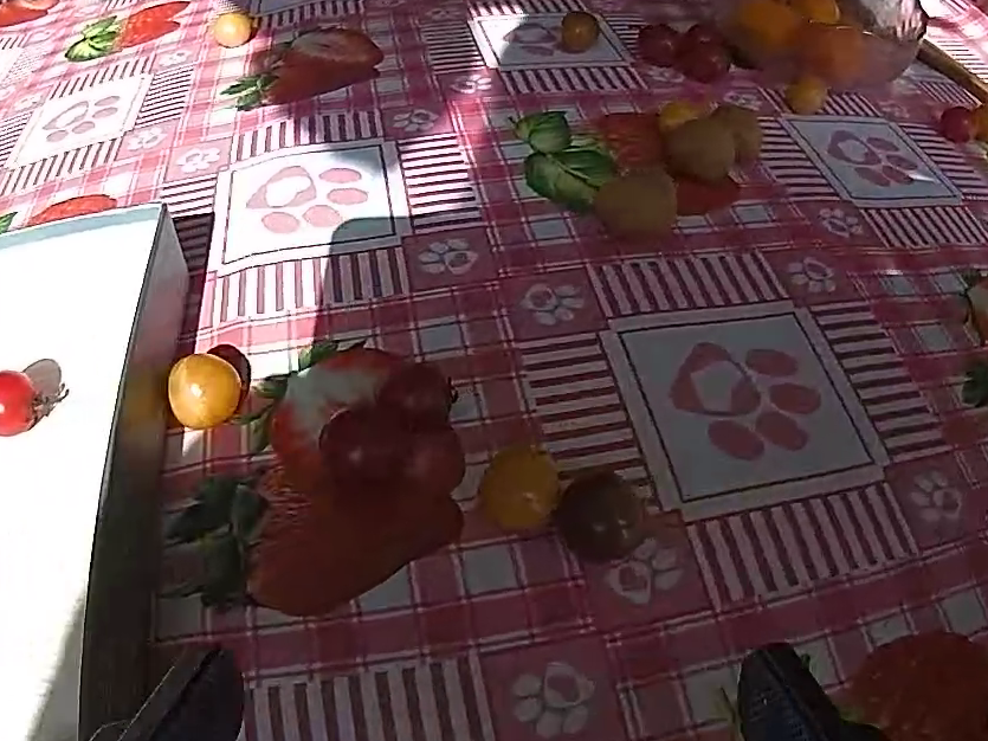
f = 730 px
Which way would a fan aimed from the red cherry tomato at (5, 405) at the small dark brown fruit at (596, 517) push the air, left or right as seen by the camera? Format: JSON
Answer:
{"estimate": "right"}
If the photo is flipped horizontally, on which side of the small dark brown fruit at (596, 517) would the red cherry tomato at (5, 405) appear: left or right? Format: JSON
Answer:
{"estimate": "right"}
